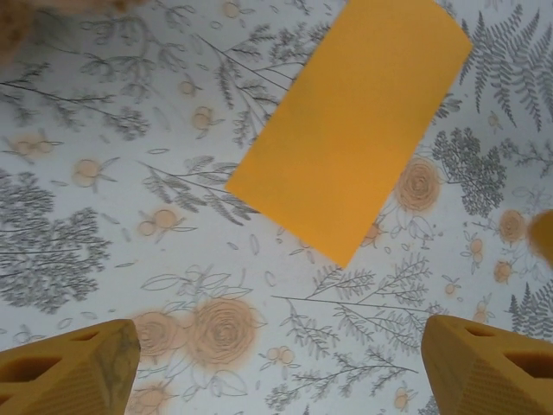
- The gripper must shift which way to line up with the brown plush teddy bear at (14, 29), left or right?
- Left
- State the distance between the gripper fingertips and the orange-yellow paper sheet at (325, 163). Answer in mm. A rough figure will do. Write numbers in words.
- One hundred fifty-one millimetres
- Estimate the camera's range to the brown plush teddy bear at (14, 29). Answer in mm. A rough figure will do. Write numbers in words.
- One hundred fifty-six millimetres
